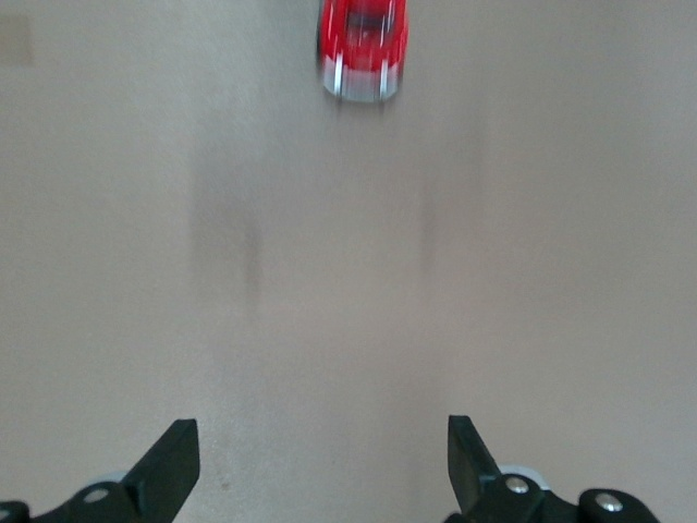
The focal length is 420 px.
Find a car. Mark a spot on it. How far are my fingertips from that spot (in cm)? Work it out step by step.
Where the fingertips would meet: pixel (325, 425), depth ≈ 16.4 cm
Car: pixel (362, 33), depth ≈ 20.4 cm
Forward = object depth − fingertip depth = 20.4 − 16.4 = 4.0 cm
Right of the fingertips ≈ 1.5 cm
Down from the fingertips ≈ -17.5 cm
Distance = √(forward² + right² + down²) = √(4.0² + 1.5² + (-17.5)²) = 18.0 cm
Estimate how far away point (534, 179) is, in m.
0.250
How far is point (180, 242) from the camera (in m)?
0.220
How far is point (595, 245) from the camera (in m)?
0.258
